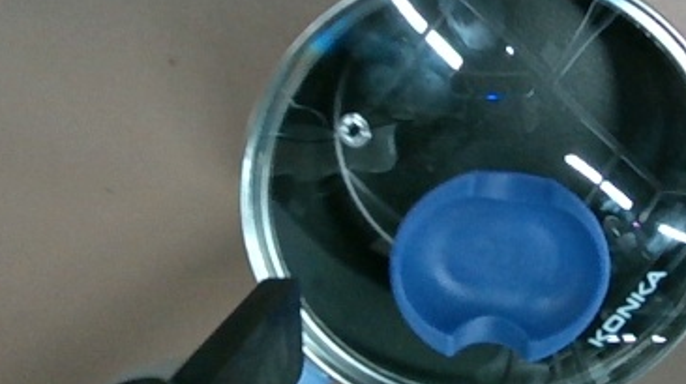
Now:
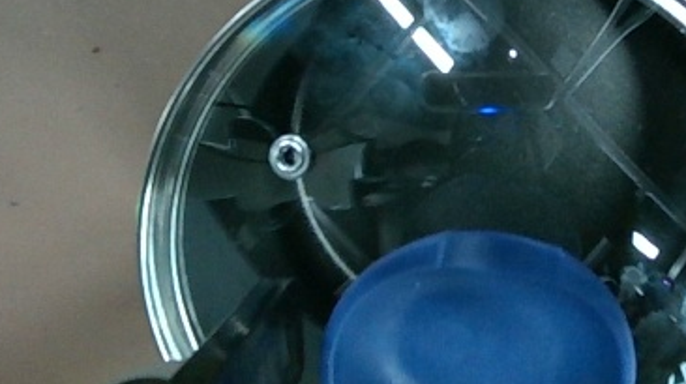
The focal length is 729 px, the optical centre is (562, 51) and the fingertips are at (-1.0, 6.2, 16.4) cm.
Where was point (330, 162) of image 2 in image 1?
[375, 136]
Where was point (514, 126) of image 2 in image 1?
[512, 108]
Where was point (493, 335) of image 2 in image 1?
[510, 246]
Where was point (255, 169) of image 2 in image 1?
[307, 148]
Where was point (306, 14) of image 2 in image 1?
[358, 27]
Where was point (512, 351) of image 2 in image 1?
[523, 257]
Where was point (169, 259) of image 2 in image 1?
[262, 218]
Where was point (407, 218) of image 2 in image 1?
[440, 171]
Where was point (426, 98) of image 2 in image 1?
[451, 85]
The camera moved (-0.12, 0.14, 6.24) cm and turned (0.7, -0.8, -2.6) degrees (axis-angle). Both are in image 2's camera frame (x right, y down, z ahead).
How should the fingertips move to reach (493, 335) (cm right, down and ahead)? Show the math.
In image 1: (510, 246)
Lens distortion: small
Without the rotation = (510, 246) rotated by (-0.7, 0.8, 2.6) degrees = (511, 253)
Shift in y = 253 - 335 = -82 px
Pixels from centre = 253 - 51 = 202 px
Depth = (focal length · move down - pixels from centre · move ahead) / shift = (729 · 0.14 - 202 · 6.24) / (-82) = (102.06 - 1260.48) / (-82) = -1158.42 / (-82) = 14.1 cm
Right of the camera = (x - centre x) · depth / focal length = (493 - 562) · 14.1 / 729 = -1.3 cm
Down from the camera = (y - centre y) · depth / focal length = (335 - 51) · 14.1 / 729 = 5.5 cm
Offset = (right, down, depth) - fingertips = (-1.3, 5.5, 14.1) - (-1.0, 6.2, 16.4) = (-0.3, -0.7, -2.3) cm
Would closing now pinch that exact spot? yes
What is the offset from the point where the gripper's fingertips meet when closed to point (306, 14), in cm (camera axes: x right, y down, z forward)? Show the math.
In image 1: (358, 27)
Lens distortion: small
Without the rotation = (358, 27) rotated by (-0.7, 0.8, 2.6) degrees = (370, 27)
Shift in x = 370 - 306 = 64 px
Pixels from centre = 370 - 562 = -192 px
Depth = (focal length · move right - pixels from centre · move ahead) / shift = (729 · (-0.12) - (-192) · 6.24) / 64 = (-87.48 - (-1198.08)) / 64 = 1110.6 / 64 = 17.4 cm
Right of the camera = (x - centre x) · depth / focal length = (306 - 562) · 17.4 / 729 = -6.1 cm
Down from the camera = (y - centre y) · depth / focal length = (14 - 51) · 17.4 / 729 = -0.9 cm
Offset = (right, down, depth) - fingertips = (-6.1, -0.9, 17.4) - (-1.0, 6.2, 16.4) = (-5.1, -7.1, 1.0) cm
Would closing now pinch that exact spot? no
